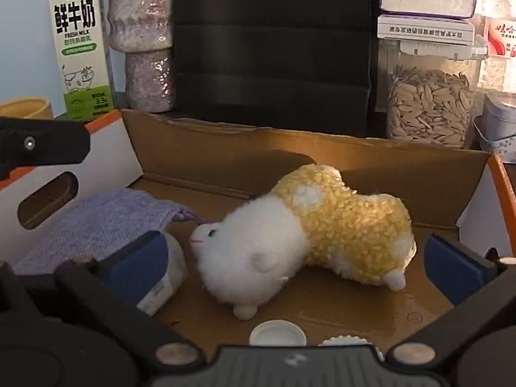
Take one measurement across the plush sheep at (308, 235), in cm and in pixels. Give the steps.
Actual size ≈ 13.0 cm
Endpoints: (197, 257), (408, 216)
Size in the image = √((408 - 197)² + (257 - 216)²) = 215 px
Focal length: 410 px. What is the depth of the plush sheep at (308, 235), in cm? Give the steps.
Distance = focal length × actual size / size in the image = 410 × 13.0 / 215 = 24.8 cm
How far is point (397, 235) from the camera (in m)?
0.233
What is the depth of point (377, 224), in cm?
23.3
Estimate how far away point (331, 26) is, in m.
0.436
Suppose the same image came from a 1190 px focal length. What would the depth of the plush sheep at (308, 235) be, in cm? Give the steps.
Distance = focal length × actual size / size in the image = 1190 × 13.0 / 215 = 72.0 cm
